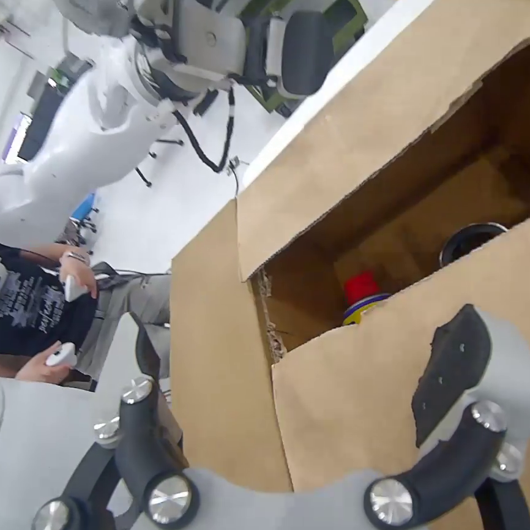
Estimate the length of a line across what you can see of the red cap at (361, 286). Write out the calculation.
Physical span ≈ 3.3 cm
Edges: (344, 294), (374, 280)
Span in pixels = √((374 - 344)² + (294 - 280)²) = 33 px
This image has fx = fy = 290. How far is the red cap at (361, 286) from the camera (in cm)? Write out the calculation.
Distance from the camera = focal length · physical span / span in pixels = 290 · 3.3 / 33 = 29.0 cm
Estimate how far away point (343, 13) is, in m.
1.337
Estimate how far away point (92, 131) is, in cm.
31.8
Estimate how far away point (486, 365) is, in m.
0.068
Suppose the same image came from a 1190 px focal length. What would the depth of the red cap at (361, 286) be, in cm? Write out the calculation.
Distance from the camera = focal length · physical span / span in pixels = 1190 · 3.3 / 33 = 119.0 cm
